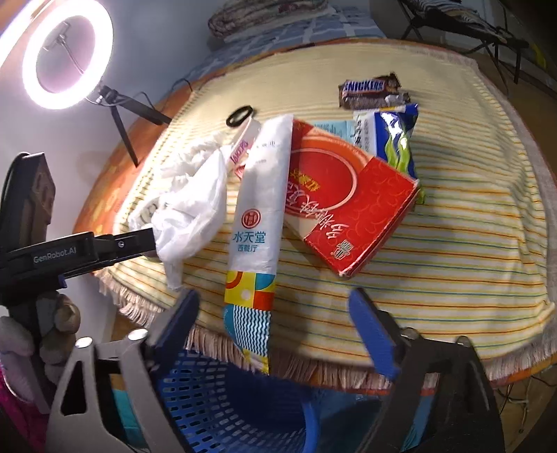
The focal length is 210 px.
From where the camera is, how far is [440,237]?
118 mm

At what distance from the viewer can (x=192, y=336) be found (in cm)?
16.1

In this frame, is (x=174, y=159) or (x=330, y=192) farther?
(x=174, y=159)

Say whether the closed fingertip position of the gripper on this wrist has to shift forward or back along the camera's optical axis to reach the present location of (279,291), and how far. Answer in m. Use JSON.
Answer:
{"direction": "forward", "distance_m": 0.020}

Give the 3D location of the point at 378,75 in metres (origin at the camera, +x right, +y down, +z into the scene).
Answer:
(0.144, -0.216, 0.213)

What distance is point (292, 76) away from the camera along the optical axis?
0.275m

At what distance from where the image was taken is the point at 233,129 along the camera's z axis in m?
0.258

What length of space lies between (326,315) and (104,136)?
38.13 inches

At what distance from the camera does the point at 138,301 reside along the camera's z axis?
0.666 ft

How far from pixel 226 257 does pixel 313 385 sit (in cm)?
12.4

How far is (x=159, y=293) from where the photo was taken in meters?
0.190

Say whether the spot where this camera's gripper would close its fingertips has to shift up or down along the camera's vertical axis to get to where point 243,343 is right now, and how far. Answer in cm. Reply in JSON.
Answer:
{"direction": "down", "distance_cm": 3.8}

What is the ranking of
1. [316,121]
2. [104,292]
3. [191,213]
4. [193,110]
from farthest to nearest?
[193,110]
[104,292]
[316,121]
[191,213]

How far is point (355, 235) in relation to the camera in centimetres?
12.3

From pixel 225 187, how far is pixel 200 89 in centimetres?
43.7

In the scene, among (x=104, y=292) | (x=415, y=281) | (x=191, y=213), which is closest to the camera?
(x=415, y=281)

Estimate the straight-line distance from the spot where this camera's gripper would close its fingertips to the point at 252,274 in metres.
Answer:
0.018

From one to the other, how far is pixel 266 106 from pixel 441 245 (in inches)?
10.28

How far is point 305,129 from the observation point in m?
0.164

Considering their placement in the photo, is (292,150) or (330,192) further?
(292,150)

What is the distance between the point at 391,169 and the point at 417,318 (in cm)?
9.8

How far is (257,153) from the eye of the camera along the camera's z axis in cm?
16.2

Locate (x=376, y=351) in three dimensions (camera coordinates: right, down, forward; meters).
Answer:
(0.042, 0.049, 0.070)

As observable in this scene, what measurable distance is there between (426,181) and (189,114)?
413 millimetres

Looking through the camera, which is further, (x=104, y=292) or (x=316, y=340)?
(x=104, y=292)

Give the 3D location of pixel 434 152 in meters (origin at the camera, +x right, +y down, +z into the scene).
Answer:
(0.144, -0.071, 0.143)

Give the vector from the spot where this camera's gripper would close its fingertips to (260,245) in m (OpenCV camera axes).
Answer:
(-0.010, -0.027, 0.006)
